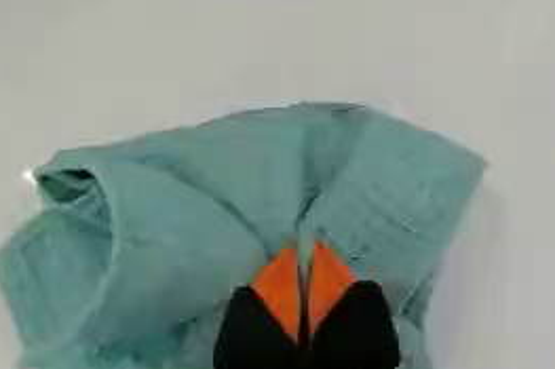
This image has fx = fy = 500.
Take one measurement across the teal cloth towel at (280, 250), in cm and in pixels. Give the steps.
True size ≈ 18.5 cm
Edge pixels: (24, 341), (477, 181)
Apparent size = sqrt((477 - 24)^2 + (341 - 181)^2) = 480 px
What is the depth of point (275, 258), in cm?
16.5
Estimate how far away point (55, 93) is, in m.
0.27
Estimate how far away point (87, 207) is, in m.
0.20
